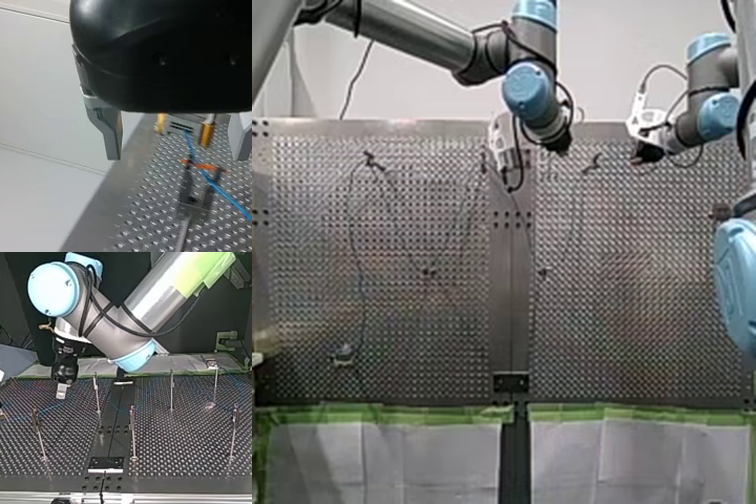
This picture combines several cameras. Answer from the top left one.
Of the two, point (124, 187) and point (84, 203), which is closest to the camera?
Weighing point (124, 187) against point (84, 203) for camera distance, the nearer is point (124, 187).

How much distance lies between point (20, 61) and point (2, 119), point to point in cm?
The distance separating point (20, 61) and point (2, 119) is roughly 34.6 cm.

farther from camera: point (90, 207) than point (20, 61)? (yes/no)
No

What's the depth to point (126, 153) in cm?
Looking through the camera, point (126, 153) is about 56.7 cm away.

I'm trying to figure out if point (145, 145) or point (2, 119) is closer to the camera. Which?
Between point (2, 119) and point (145, 145), the nearer to the camera turns out to be point (145, 145).

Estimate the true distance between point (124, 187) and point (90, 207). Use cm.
As the crow flies, point (124, 187) to point (90, 207) is 6.7 cm.

